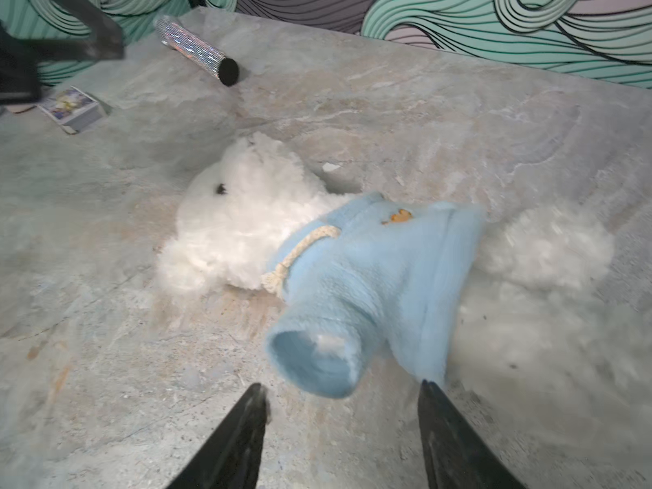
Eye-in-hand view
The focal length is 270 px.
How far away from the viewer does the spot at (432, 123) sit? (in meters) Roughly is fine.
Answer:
0.35
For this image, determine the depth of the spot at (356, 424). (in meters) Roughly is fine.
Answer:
0.19
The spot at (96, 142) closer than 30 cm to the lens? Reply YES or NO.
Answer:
NO
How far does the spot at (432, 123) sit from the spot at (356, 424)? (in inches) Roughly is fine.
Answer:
13
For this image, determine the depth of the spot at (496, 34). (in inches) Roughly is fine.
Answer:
17
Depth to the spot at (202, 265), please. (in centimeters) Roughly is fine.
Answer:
21
